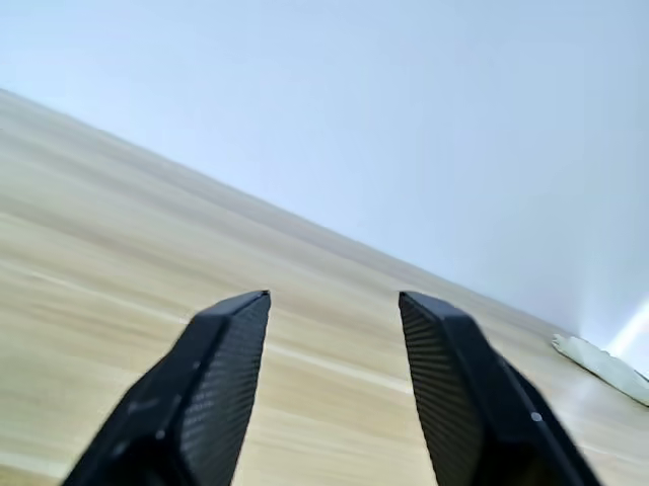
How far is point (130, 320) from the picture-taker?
0.670 feet

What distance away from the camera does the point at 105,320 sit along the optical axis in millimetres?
196

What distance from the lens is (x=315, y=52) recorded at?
0.479 metres

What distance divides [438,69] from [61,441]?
62.0 cm

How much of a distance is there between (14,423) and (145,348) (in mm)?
68

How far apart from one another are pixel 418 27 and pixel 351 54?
0.109 metres

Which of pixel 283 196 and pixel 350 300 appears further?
pixel 283 196

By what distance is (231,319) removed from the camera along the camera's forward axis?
72 millimetres

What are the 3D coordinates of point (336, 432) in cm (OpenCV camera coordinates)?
(0.5, 11.1, 20.1)

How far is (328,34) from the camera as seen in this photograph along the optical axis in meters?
0.470

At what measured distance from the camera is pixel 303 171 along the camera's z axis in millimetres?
555

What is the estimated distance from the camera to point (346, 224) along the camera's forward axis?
609mm

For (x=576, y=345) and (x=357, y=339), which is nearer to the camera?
(x=357, y=339)

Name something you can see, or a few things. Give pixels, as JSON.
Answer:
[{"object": "pale wall", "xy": [405, 122]}]

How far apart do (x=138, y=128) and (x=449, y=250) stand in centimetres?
62.0

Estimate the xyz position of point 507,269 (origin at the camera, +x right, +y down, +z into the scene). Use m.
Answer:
(0.400, 0.014, 0.685)

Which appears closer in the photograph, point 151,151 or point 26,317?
point 26,317

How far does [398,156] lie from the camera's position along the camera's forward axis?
561 mm
